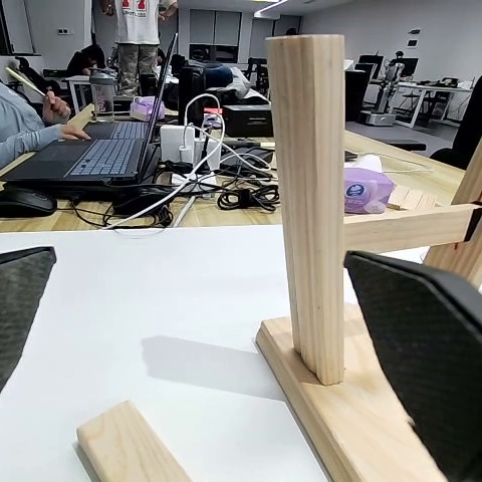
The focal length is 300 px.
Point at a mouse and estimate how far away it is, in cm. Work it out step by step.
Location: (13, 201)
Edges: (20, 188), (20, 217)
Span in pixels = 217 − 188 = 29 px
Real span ≈ 5.0 cm
Depth = focal length × real span / span in pixels = 300 × 5.0 / 29 = 51.7 cm
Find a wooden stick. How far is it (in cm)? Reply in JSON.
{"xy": [305, 62], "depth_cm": 13.9}
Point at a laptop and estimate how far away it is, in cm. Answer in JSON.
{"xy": [99, 161], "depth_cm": 69.5}
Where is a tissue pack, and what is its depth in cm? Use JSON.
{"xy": [368, 188], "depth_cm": 52.8}
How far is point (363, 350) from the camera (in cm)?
25.6
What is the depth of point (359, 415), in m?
0.21
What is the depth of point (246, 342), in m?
0.29
